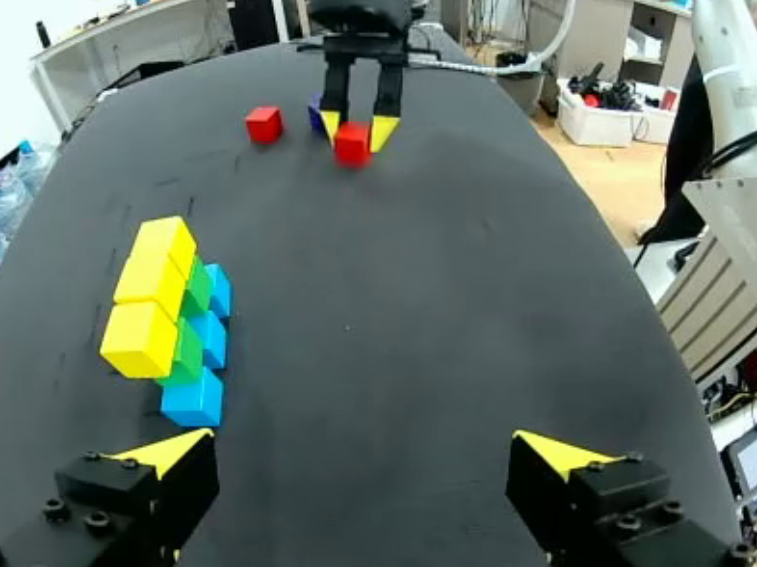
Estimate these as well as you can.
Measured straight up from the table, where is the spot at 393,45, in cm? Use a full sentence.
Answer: Relative to the table, the height of the spot at 393,45 is 11.4 cm.
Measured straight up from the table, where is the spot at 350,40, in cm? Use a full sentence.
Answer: The spot at 350,40 is 11.7 cm above the table.
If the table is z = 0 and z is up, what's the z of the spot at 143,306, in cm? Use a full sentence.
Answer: Relative to the table, the height of the spot at 143,306 is 8.7 cm.
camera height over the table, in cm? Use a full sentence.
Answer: The camera is 23.8 cm above the table.
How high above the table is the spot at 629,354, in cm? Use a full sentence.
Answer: The spot at 629,354 is 0.0 cm above the table.
